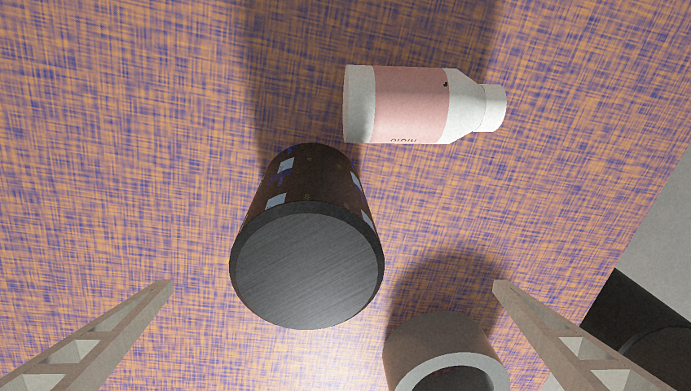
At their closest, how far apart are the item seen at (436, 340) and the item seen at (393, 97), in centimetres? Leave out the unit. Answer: 17
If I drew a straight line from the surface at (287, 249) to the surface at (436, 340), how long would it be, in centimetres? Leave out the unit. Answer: 20
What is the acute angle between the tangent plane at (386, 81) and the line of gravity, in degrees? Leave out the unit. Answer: 48
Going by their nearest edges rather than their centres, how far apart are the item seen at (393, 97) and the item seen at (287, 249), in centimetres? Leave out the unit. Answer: 1
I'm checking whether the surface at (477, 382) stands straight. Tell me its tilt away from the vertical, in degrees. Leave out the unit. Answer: 0
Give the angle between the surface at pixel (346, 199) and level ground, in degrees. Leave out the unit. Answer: 90
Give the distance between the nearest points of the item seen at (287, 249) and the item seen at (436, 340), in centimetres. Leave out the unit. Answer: 12
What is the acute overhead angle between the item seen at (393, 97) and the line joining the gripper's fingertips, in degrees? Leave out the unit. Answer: 1
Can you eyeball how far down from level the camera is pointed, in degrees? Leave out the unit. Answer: 66
